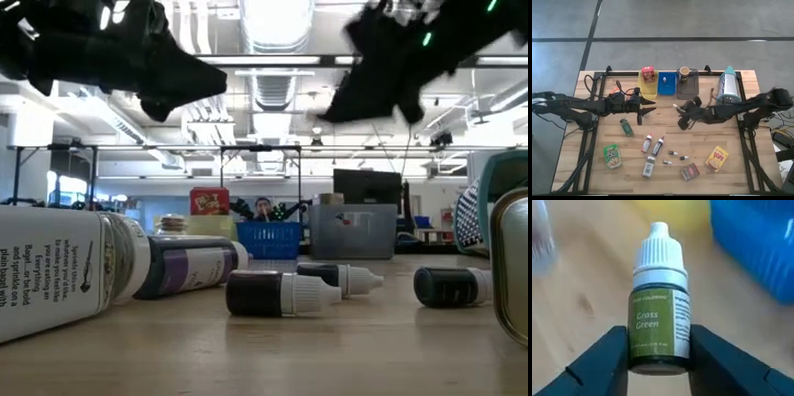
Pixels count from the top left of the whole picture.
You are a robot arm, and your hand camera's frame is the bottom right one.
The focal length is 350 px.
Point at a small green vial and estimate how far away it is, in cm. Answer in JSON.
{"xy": [657, 323], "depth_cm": 9.4}
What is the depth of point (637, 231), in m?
0.322
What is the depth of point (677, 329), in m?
0.094
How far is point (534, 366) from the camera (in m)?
0.241
